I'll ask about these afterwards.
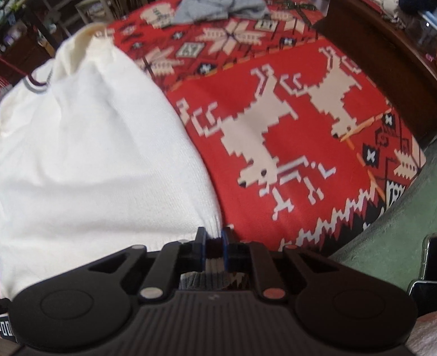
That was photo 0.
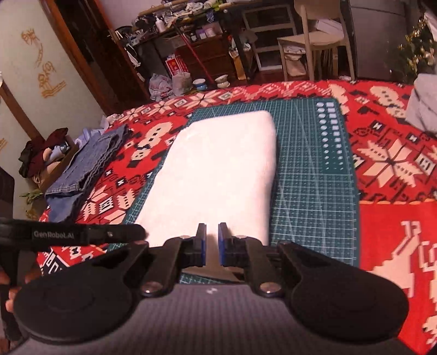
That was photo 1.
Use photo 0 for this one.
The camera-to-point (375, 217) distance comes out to 16.1cm.
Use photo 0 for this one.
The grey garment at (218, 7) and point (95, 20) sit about 163.7cm from each other.
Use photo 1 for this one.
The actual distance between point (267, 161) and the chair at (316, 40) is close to 115.5cm.
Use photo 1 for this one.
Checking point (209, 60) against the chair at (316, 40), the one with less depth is the chair at (316, 40).
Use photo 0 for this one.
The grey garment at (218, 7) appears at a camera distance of 25.9cm.
